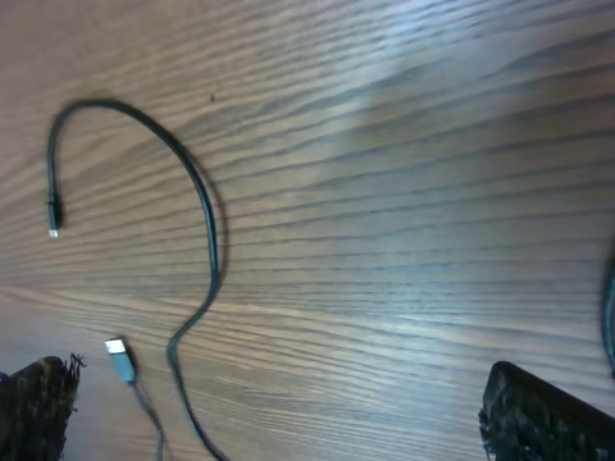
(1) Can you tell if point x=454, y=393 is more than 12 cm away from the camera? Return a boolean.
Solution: True
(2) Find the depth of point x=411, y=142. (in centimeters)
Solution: 18 cm.
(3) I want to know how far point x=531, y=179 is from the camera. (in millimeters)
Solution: Estimated at 168 mm.
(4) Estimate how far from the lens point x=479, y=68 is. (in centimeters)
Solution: Roughly 16 cm.
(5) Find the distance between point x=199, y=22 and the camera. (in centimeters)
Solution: About 19 cm.
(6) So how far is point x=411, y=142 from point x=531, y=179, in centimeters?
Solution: Estimated: 5 cm.
